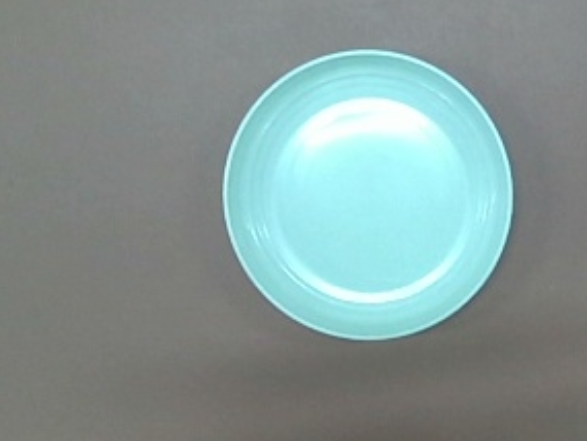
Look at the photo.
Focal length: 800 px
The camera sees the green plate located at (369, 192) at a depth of 56.2 centimeters.
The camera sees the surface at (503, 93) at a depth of 55.0 centimeters.
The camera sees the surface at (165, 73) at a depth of 58.3 centimeters.
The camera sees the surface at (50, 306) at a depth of 60.8 centimeters.
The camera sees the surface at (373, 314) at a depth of 55.9 centimeters.
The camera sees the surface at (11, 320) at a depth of 61.2 centimeters.
